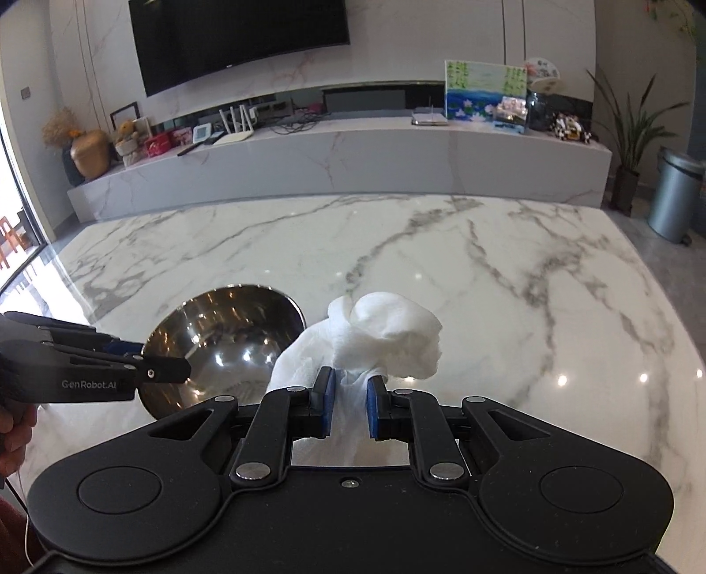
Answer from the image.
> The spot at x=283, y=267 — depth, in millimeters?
393
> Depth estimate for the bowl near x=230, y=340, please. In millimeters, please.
259
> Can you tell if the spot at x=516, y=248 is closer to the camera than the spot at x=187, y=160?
yep
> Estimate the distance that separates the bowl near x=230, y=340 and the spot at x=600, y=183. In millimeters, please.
1621
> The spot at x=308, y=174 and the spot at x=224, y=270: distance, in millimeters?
1166
